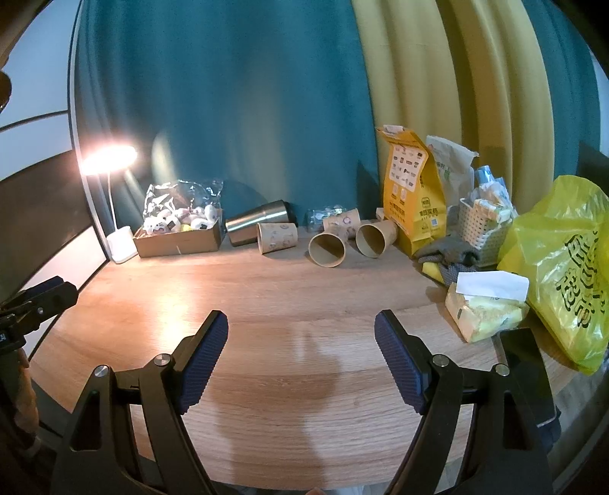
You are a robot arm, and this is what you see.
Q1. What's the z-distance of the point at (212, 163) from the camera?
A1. 21.7 inches

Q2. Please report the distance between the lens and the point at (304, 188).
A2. 23.4 inches

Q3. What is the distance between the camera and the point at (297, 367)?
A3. 10.6 inches

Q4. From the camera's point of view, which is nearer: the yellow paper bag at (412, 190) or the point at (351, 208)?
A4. The yellow paper bag at (412, 190)

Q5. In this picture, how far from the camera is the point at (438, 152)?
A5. 17.0 inches

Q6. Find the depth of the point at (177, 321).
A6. 13.5 inches

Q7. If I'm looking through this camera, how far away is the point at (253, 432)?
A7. 7.6 inches

